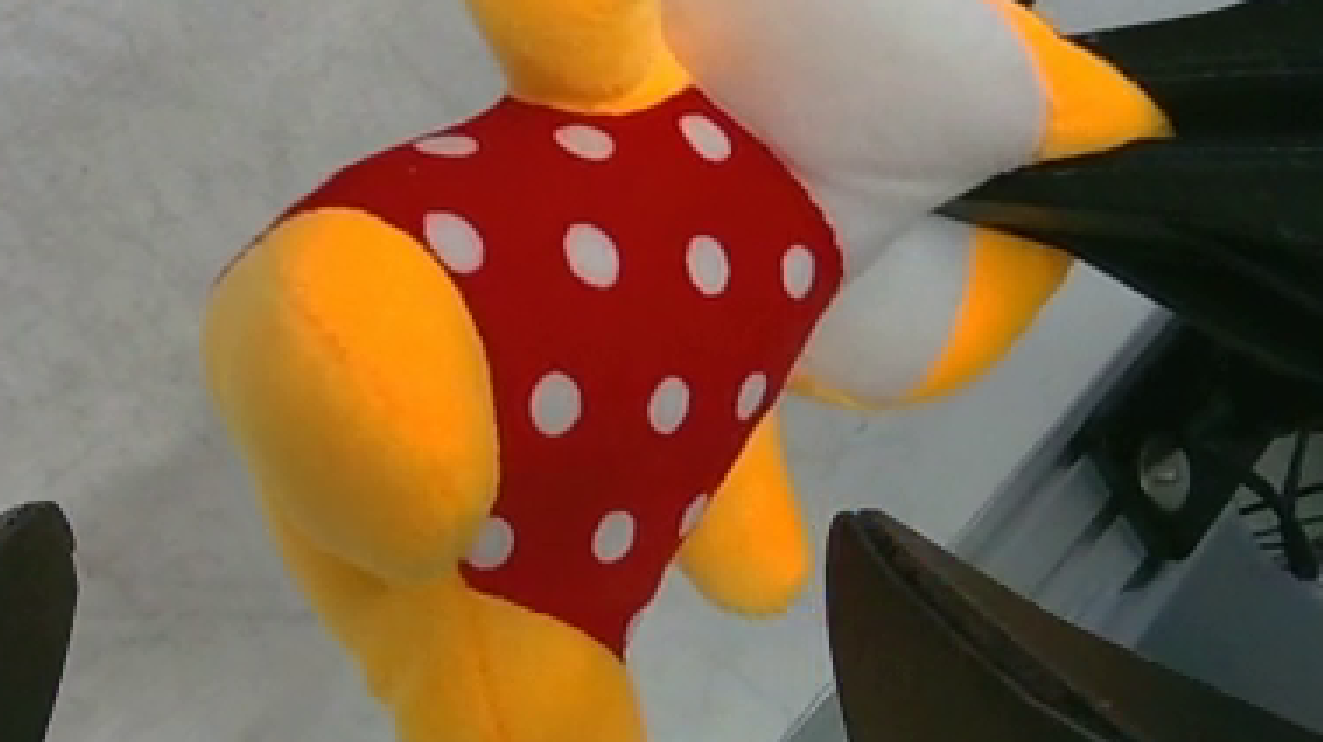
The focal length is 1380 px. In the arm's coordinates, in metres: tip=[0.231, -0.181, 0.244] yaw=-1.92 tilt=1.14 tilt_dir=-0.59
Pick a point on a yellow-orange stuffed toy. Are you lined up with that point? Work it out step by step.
Yellow-orange stuffed toy: pixel (502, 358)
Where the gripper would land if lowered vertically: (447, 535)
Error right in the picture ≈ 0.010 m
Error up in the picture ≈ 0.022 m
Picture right, in the arm's axes = (cos(yaw), sin(yaw)) = (cos(-1.92), sin(-1.92)) = (-0.342, -0.940)
Picture up, in the arm's axes = (-sin(yaw), cos(yaw)) = (0.940, -0.342)
Move = error right * picture right + error up * picture up = 0.010 * (-0.342, -0.940) + 0.022 * (0.940, -0.342) = (0.017, -0.017) m
New position = tip + move = (0.231, -0.181) + (0.017, -0.017) = (0.248, -0.198) m
Length of the move = sqrt(0.017^2 + (-0.017)^2) = 0.024 m
Lined up (within 0.02 m)? 0.024 >= 0.02, so no
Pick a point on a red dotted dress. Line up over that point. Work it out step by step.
Red dotted dress: pixel (642, 264)
Where the gripper would land if lowered vertically: (447, 535)
Error right in the picture ≈ 0.031 m
Error up in the picture ≈ 0.037 m
Picture right, in the arm's axes = (cos(yaw), sin(yaw)) = (cos(-1.92), sin(-1.92)) = (-0.342, -0.940)
Picture up, in the arm's axes = (-sin(yaw), cos(yaw)) = (0.940, -0.342)
Move = error right * picture right + error up * picture up = 0.031 * (-0.342, -0.940) + 0.037 * (0.940, -0.342) = (0.024, -0.042) m
New position = tip + move = (0.231, -0.181) + (0.024, -0.042) = (0.255, -0.223) m
Length of the move = sqrt(0.024^2 + (-0.042)^2) = 0.048 m
Already lined up (within 0.02 m)? 0.048 >= 0.02, so no
